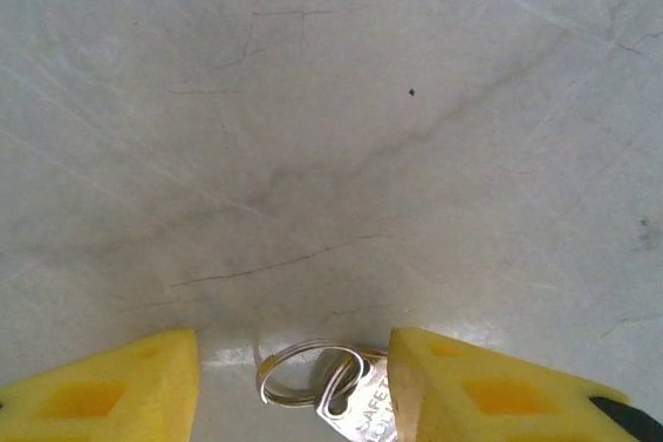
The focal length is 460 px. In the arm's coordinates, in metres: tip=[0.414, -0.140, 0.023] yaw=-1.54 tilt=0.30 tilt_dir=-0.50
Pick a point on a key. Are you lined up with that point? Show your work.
Key: pixel (356, 403)
Going straight down, the gripper lands at: (290, 344)
Error right in the picture: about 0.015 m
Error up in the picture: about -0.015 m
Picture right, in the arm's axes = (cos(yaw), sin(yaw)) = (cos(-1.54), sin(-1.54)) = (0.031, -1.000)
Picture up, in the arm's axes = (-sin(yaw), cos(yaw)) = (1.000, 0.031)
Move = error right * picture right + error up * picture up = 0.015 * (0.031, -1.000) + (-0.015) * (1.000, 0.031) = (-0.015, -0.015) m
Goal = tip + move = (0.414, -0.140) + (-0.015, -0.015) = (0.399, -0.155) m
Distance to move = sqrt((-0.015)^2 + (-0.015)^2) = 0.021 m
Lined up (within 0.02 m)? 0.021 >= 0.02, so no
